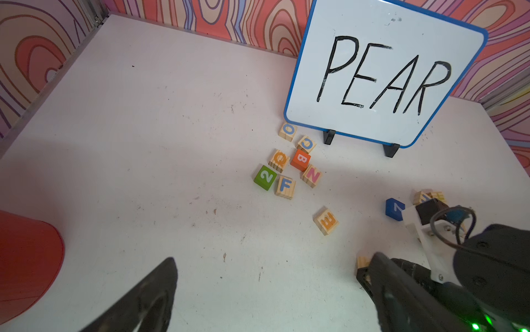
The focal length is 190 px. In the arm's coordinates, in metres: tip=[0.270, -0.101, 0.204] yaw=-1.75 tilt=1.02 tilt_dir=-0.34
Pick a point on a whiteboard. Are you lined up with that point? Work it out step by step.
Whiteboard: at (387, 56)
Going straight down, the gripper lands at: (231, 275)
Error right in the image ≈ 0.223 m
Error up in the image ≈ 0.303 m
Image right, in the arm's axes = (cos(yaw), sin(yaw)) = (cos(-1.75), sin(-1.75)) = (-0.178, -0.984)
Image up, in the arm's axes = (-sin(yaw), cos(yaw)) = (0.984, -0.178)
Move = error right × image right + error up × image up = 0.223 × (-0.178, -0.984) + 0.303 × (0.984, -0.178) = (0.258, -0.273) m
Target = tip + move = (0.270, -0.101) + (0.258, -0.273) = (0.528, -0.374) m
Length of the move = √(0.258² + (-0.273)²) = 0.376 m
Lined up (within 0.02 m)? 0.376 ≥ 0.02, so no
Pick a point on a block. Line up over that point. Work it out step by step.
Block: at (265, 176)
Going straight down, the gripper lands at: (231, 275)
Error right in the image ≈ 0.045 m
Error up in the image ≈ 0.137 m
Image right, in the arm's axes = (cos(yaw), sin(yaw)) = (cos(-1.75), sin(-1.75)) = (-0.178, -0.984)
Image up, in the arm's axes = (-sin(yaw), cos(yaw)) = (0.984, -0.178)
Move = error right × image right + error up × image up = 0.045 × (-0.178, -0.984) + 0.137 × (0.984, -0.178) = (0.127, -0.069) m
Target = tip + move = (0.270, -0.101) + (0.127, -0.069) = (0.397, -0.170) m
Length of the move = √(0.127² + (-0.069)²) = 0.145 m
Lined up to begin with (within 0.02 m)? 0.145 ≥ 0.02, so no
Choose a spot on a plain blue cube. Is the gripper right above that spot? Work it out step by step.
Plain blue cube: at (394, 205)
Going straight down, the gripper lands at: (231, 275)
Error right in the image ≈ 0.294 m
Error up in the image ≈ 0.106 m
Image right, in the arm's axes = (cos(yaw), sin(yaw)) = (cos(-1.75), sin(-1.75)) = (-0.178, -0.984)
Image up, in the arm's axes = (-sin(yaw), cos(yaw)) = (0.984, -0.178)
Move = error right × image right + error up × image up = 0.294 × (-0.178, -0.984) + 0.106 × (0.984, -0.178) = (0.052, -0.308) m
Target = tip + move = (0.270, -0.101) + (0.052, -0.308) = (0.322, -0.409) m
Length of the move = √(0.052² + (-0.308)²) = 0.312 m
Lined up (within 0.02 m)? 0.312 ≥ 0.02, so no
